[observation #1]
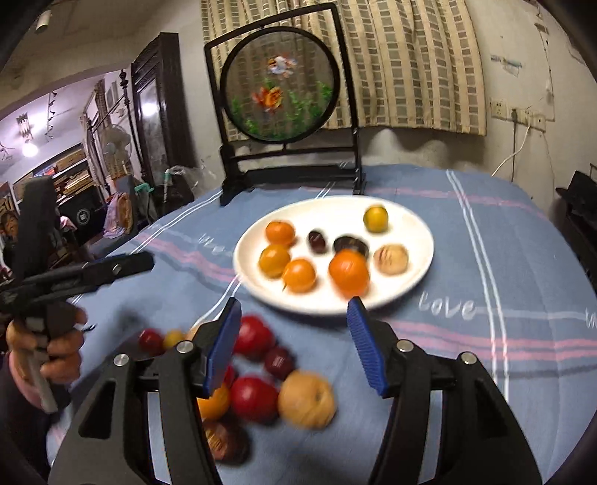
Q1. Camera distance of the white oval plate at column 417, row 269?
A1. 8.7 inches.

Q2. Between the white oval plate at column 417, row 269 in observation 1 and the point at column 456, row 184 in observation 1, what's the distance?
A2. 13.2 inches.

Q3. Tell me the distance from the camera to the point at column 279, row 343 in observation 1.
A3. 8.0 inches.

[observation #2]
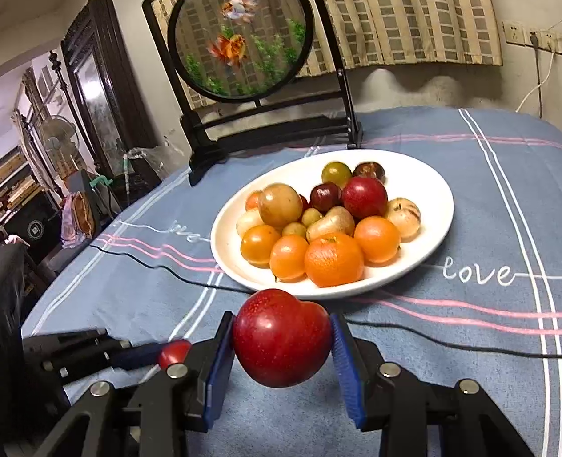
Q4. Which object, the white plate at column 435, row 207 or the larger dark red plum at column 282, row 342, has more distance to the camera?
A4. The white plate.

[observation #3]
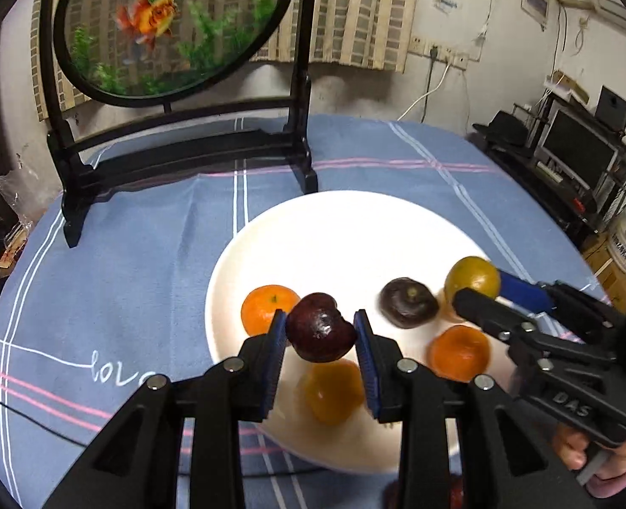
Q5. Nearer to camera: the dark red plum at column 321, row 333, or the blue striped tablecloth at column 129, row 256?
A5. The dark red plum.

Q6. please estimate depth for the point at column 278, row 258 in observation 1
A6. 10.4 inches.

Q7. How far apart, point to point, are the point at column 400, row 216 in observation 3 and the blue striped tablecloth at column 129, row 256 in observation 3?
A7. 11.6 inches.

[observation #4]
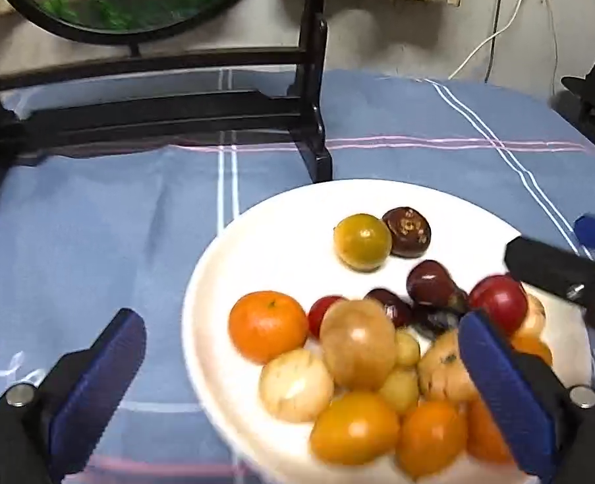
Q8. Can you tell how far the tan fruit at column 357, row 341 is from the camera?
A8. 7.2 inches.

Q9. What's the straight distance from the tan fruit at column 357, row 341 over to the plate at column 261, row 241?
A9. 4.6 inches.

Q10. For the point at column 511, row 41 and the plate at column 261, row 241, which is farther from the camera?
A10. The point at column 511, row 41.

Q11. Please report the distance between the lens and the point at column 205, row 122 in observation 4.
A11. 15.0 inches.

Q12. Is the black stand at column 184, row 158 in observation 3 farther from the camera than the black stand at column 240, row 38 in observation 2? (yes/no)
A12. No.

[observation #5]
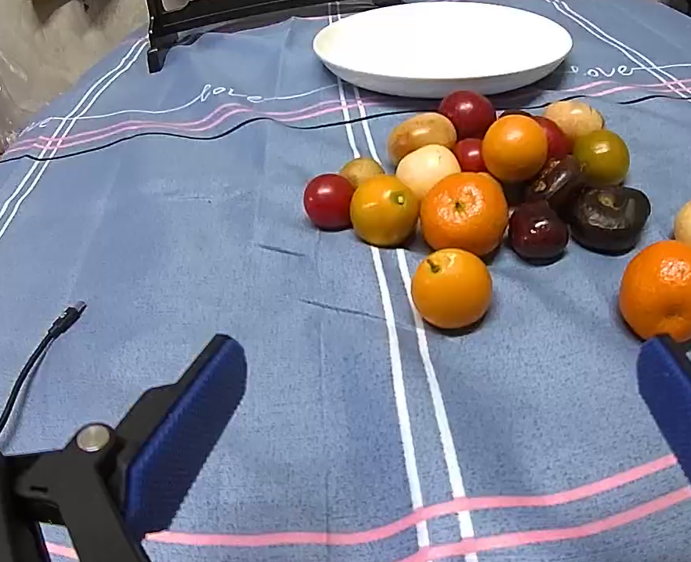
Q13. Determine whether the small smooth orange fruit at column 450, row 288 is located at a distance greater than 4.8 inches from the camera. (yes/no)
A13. Yes.

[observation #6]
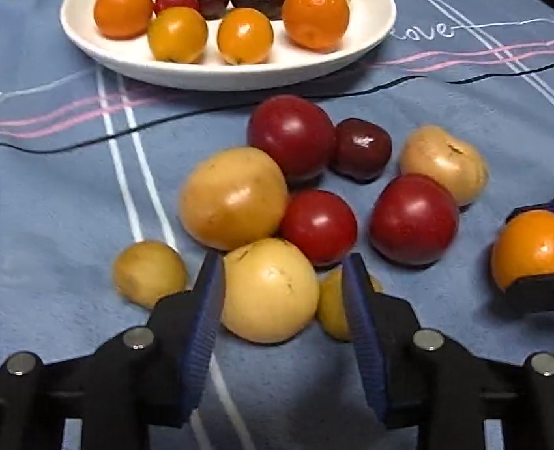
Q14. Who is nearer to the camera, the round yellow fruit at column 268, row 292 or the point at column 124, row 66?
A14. The round yellow fruit at column 268, row 292.

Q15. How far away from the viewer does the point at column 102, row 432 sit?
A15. 2.2 inches.

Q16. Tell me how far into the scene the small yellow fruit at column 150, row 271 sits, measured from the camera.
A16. 5.5 inches.

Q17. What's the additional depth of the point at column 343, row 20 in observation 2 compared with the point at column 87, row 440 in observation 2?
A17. 27.9 inches.

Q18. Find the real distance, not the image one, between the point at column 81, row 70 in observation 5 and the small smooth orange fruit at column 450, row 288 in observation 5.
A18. 58.6 inches.

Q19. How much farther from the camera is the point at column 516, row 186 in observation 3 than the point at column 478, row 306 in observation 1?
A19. 8.7 inches.

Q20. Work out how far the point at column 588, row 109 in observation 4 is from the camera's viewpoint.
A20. 38.7 inches.

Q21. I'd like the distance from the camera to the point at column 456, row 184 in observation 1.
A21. 16.1 inches.

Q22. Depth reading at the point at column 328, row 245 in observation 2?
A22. 7.8 inches.

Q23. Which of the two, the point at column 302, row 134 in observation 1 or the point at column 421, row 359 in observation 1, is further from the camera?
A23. The point at column 302, row 134 in observation 1.

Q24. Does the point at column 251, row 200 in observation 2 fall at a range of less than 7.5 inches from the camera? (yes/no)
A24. No.

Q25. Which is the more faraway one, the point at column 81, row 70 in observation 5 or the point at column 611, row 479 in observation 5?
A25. The point at column 81, row 70 in observation 5.

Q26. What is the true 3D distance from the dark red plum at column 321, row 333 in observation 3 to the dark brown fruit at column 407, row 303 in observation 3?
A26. 4.2 inches.

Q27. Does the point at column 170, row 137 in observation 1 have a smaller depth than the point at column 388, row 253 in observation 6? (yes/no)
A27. No.

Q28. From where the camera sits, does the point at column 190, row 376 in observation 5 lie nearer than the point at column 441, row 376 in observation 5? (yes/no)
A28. Yes.

